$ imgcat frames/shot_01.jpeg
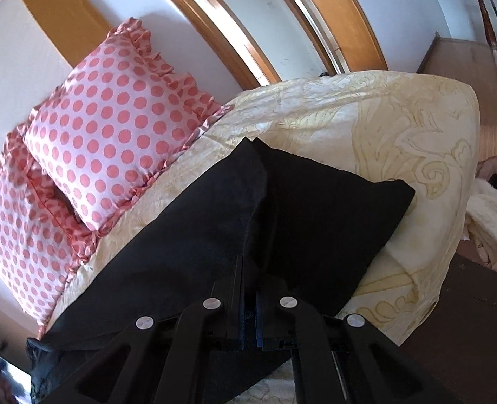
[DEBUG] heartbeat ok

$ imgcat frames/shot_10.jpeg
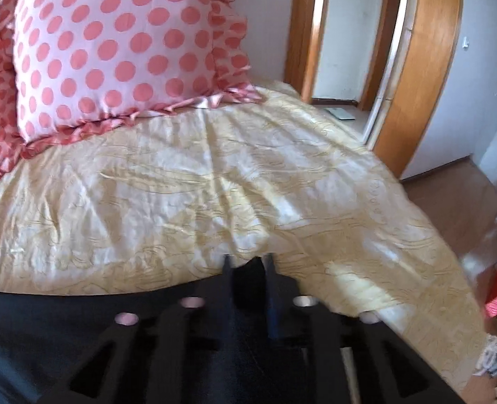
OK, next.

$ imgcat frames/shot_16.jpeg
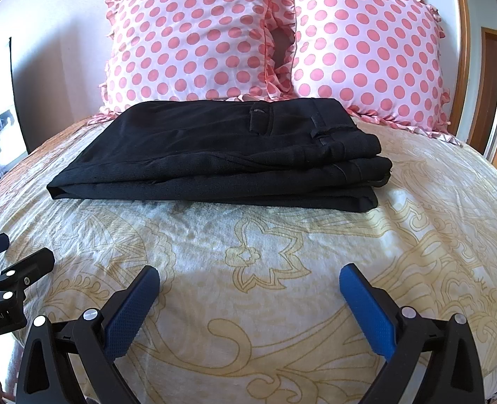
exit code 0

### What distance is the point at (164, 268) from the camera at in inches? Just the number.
4.3

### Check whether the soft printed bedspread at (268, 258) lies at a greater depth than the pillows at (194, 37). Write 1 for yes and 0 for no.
0

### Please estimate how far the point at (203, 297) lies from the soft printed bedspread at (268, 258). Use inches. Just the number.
1.6

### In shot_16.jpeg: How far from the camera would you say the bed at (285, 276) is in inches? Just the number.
4.2

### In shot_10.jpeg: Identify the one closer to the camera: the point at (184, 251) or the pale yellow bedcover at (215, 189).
point at (184, 251)

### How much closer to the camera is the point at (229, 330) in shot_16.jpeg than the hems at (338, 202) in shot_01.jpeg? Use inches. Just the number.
1.3

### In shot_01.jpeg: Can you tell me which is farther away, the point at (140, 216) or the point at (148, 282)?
point at (140, 216)

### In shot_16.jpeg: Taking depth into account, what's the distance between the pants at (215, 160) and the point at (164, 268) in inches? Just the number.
2.9

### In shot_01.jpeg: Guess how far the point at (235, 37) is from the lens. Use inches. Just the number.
70.5

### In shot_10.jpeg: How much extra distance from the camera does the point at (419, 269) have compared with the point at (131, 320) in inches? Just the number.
2.4

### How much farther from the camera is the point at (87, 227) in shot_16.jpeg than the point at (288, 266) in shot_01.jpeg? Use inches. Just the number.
1.0

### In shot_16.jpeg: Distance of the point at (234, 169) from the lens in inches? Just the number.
5.5

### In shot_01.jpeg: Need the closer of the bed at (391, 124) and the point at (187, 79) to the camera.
bed at (391, 124)

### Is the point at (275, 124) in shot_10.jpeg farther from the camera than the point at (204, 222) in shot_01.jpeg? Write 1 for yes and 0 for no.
1

